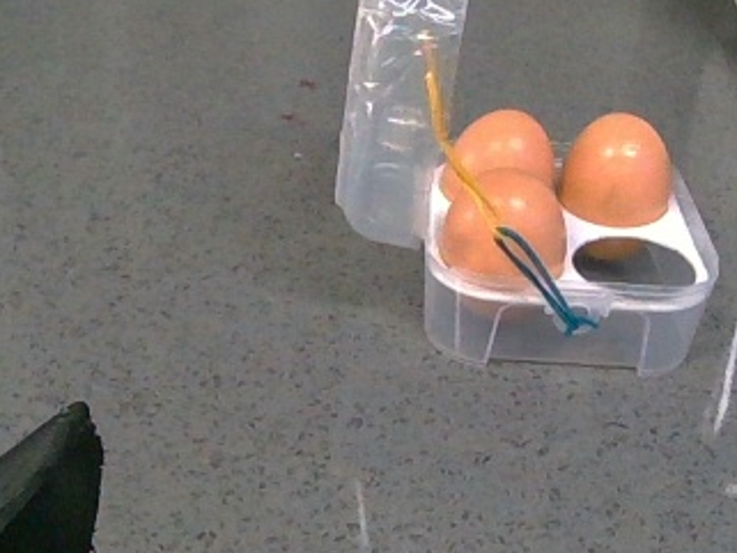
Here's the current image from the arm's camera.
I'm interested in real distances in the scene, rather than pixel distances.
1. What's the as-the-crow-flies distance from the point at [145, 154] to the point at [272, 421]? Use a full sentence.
A straight line from the point at [145, 154] to the point at [272, 421] would be 0.195 m long.
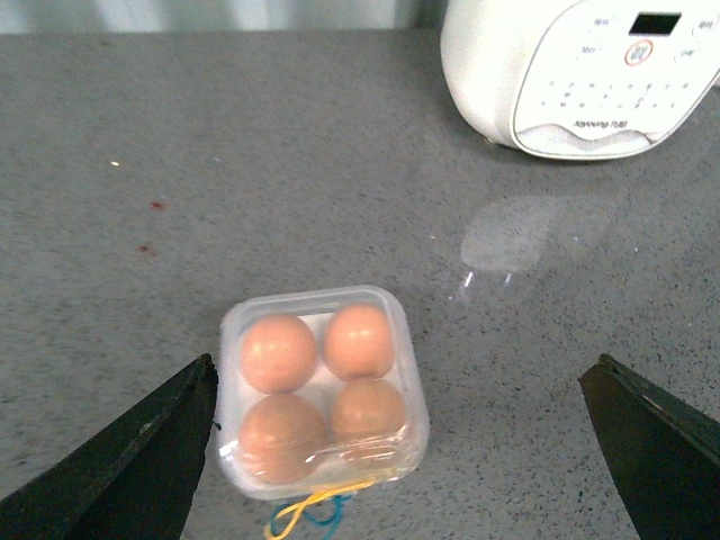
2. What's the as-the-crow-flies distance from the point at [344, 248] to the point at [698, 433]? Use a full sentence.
A straight line from the point at [344, 248] to the point at [698, 433] would be 0.282 m long.
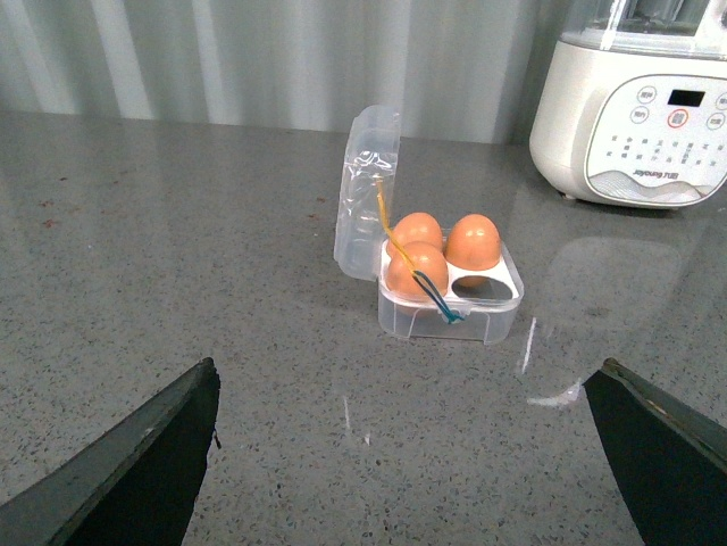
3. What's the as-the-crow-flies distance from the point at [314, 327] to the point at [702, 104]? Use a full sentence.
A straight line from the point at [314, 327] to the point at [702, 104] would be 0.447 m long.
